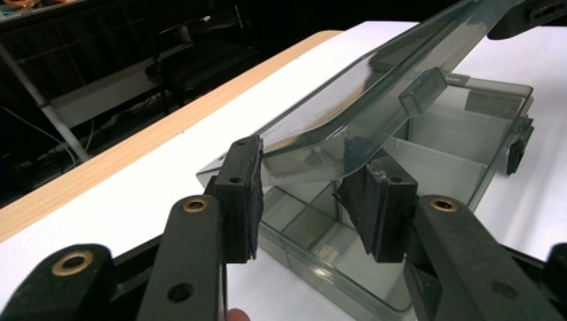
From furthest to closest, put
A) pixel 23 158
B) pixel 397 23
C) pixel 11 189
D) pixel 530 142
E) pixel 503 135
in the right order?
pixel 23 158, pixel 11 189, pixel 397 23, pixel 530 142, pixel 503 135

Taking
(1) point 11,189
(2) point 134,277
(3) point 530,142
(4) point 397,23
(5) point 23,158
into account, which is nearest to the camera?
(2) point 134,277

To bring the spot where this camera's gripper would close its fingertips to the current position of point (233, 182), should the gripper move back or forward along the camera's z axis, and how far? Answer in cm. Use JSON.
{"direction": "back", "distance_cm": 3.4}

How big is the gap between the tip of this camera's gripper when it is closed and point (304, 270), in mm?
68

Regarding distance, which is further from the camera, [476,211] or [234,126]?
[234,126]

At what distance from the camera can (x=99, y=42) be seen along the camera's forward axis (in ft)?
4.703

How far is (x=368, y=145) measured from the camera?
88 millimetres

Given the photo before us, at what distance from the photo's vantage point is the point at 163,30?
0.957 m

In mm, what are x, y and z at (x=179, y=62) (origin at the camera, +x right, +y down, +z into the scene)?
(-433, -412, 1210)

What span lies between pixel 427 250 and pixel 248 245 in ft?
0.150

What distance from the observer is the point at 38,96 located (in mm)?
1184

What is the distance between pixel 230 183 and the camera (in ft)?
0.254

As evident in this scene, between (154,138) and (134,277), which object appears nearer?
(134,277)

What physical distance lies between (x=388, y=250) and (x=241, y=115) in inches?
10.64

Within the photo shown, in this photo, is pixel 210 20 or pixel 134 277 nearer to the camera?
pixel 134 277

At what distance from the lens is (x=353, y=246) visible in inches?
6.99

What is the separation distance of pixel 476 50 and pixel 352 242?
12.76 inches

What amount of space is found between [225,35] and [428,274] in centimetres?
178.9

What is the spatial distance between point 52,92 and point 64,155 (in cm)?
43.1

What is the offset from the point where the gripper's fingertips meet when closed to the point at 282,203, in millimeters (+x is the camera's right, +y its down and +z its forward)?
(-10, 25, 102)

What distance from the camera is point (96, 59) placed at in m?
1.454

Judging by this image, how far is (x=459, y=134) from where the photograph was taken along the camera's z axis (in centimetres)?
20.3

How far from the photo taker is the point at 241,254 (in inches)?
3.19

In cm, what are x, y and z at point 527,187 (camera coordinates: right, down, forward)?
(16.0, 1.8, 18.9)

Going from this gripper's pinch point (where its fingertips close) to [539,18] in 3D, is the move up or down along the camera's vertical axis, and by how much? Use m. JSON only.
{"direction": "up", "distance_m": 0.085}

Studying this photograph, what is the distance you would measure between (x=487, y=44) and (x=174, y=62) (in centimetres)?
114.8

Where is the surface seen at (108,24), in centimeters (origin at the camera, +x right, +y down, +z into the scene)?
(-86.9, -67.8, 143.5)
